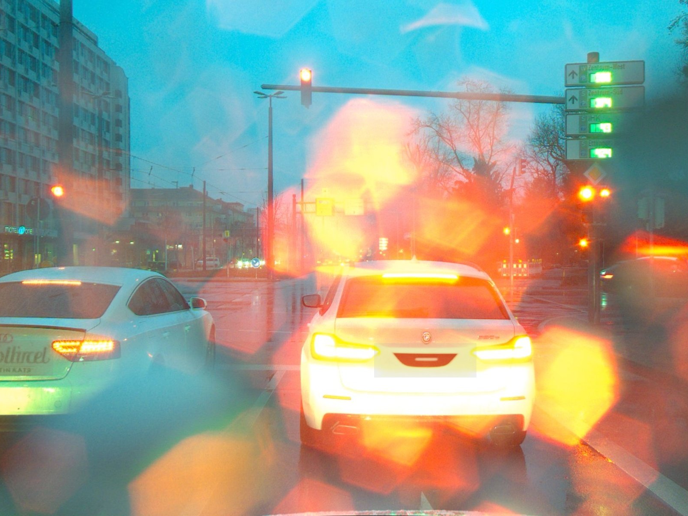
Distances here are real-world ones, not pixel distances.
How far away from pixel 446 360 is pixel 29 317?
118 inches

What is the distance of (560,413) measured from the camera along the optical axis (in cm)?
474

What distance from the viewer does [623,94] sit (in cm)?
1589

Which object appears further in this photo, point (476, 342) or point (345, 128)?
point (345, 128)

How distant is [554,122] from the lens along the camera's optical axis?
16.3m

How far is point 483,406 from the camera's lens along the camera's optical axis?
15.7 ft

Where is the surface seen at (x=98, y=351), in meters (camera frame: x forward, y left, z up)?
(5.20, 1.80, -0.66)

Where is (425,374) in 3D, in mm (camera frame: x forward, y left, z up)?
(4826, -570, -776)

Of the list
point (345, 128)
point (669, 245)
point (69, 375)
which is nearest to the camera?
point (69, 375)

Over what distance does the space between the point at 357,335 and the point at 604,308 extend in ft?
5.64

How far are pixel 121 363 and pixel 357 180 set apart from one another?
6451 centimetres

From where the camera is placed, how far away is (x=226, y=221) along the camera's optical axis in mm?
48884

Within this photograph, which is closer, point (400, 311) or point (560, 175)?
point (400, 311)

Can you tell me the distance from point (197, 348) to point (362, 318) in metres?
3.10

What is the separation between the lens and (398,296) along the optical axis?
490cm

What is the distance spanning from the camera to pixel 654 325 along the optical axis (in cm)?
1562

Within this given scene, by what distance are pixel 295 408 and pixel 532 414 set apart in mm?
1651

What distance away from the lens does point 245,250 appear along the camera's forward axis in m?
44.8

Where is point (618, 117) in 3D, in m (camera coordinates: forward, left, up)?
(15.92, -6.41, 3.12)

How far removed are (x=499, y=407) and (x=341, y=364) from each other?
1135 mm

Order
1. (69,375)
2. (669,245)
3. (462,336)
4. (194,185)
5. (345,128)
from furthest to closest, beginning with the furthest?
1. (345,128)
2. (194,185)
3. (669,245)
4. (69,375)
5. (462,336)

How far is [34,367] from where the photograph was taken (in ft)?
16.7

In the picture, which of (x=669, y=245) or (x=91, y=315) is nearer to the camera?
(x=91, y=315)
